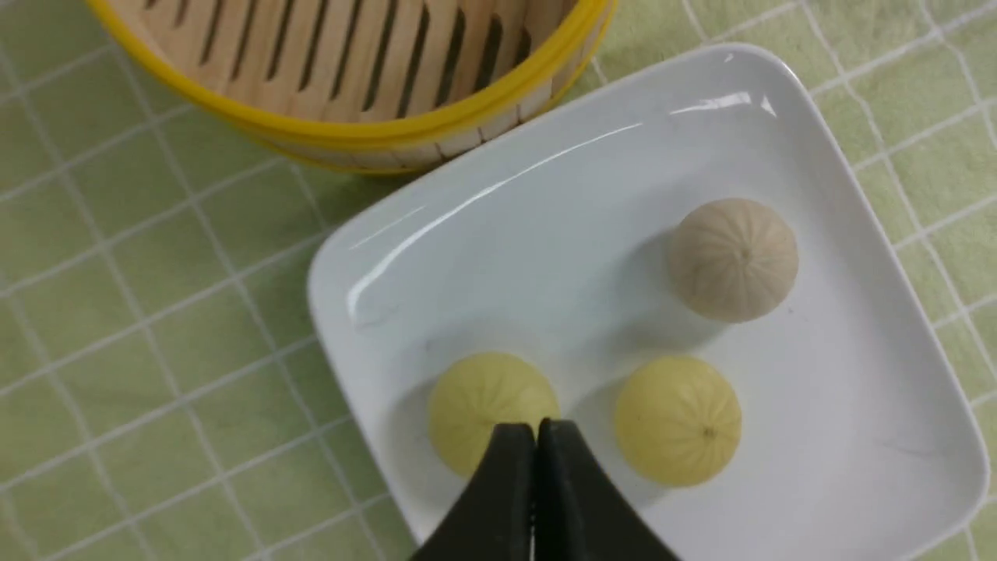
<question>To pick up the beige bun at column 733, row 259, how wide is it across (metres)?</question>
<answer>0.053 metres.</answer>
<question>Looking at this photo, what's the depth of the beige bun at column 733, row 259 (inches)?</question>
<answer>11.0 inches.</answer>
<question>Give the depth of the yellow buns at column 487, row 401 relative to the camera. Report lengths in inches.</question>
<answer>11.2 inches.</answer>
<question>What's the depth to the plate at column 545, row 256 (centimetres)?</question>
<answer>31.9 centimetres.</answer>
